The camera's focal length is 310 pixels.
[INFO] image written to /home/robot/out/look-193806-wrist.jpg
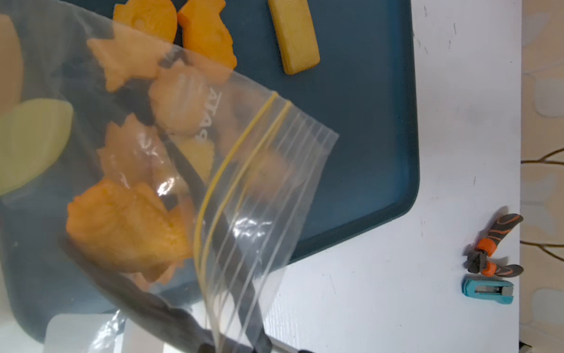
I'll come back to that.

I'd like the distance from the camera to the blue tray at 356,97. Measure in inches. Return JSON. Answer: {"result_in": 12.3}
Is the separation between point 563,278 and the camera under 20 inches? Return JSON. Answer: {"result": false}
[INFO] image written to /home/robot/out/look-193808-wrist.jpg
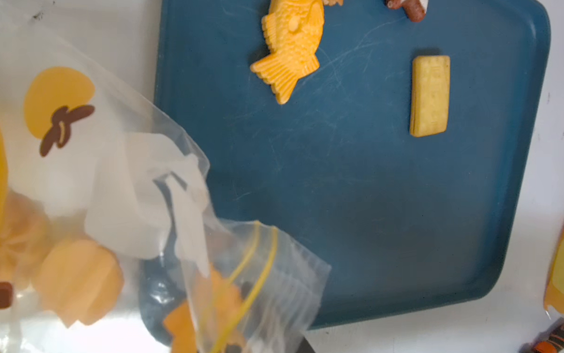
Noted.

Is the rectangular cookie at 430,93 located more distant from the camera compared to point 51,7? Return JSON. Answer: {"result": true}
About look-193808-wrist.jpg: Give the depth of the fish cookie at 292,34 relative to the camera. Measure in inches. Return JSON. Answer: {"result_in": 7.0}
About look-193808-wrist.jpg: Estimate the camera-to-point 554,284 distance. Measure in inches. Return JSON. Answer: {"result_in": 18.8}
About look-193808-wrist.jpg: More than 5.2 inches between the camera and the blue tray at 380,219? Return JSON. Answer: {"result": true}
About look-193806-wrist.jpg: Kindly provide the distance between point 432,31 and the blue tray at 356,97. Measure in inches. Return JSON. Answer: {"result_in": 6.7}
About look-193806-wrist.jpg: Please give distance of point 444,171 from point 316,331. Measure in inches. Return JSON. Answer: {"result_in": 10.2}
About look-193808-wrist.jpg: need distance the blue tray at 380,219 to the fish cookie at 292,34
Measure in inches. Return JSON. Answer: {"result_in": 6.1}
